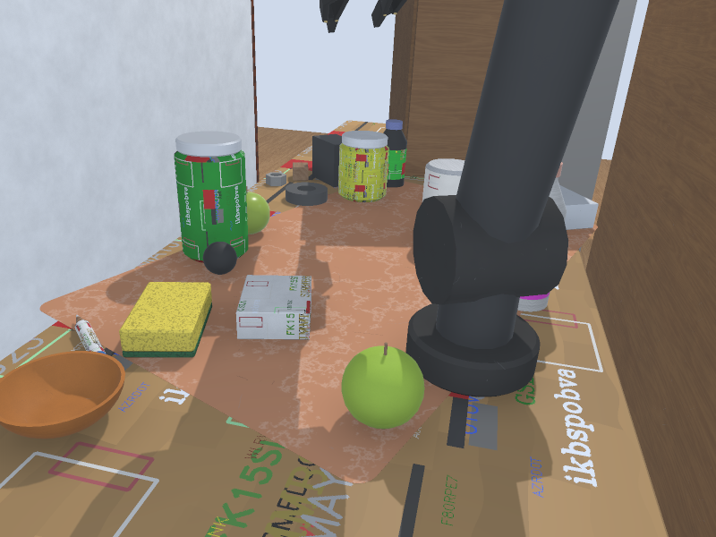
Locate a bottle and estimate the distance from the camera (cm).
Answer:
(396, 153), 102.0 cm

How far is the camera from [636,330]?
1102 millimetres

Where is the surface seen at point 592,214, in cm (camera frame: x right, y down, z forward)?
(36.5, -8.4, 88.4)

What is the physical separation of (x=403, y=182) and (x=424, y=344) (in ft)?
1.97

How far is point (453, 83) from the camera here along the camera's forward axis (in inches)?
41.23

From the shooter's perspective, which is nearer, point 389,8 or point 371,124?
point 389,8

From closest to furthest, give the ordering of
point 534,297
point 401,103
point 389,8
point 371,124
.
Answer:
point 534,297, point 389,8, point 401,103, point 371,124

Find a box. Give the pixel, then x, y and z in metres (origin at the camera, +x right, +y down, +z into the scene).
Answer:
[275, 308], at (-0.081, 0.039, 0.555)

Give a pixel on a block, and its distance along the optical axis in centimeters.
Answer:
(300, 171), 105.4 centimeters

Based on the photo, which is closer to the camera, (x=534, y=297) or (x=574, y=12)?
(x=574, y=12)

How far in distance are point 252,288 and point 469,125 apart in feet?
2.15

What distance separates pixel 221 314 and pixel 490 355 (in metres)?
0.28

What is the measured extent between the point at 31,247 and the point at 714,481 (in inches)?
40.66

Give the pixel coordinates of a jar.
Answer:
[211, 191]

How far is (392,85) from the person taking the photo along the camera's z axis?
128.5 cm

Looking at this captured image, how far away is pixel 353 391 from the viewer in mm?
426

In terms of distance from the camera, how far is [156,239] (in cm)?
127.0

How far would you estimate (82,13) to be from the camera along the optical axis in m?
0.95

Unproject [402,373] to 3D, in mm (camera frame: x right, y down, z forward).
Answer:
(33, 78, 424)

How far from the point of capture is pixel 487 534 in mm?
363

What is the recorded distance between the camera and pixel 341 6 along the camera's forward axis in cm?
73.5
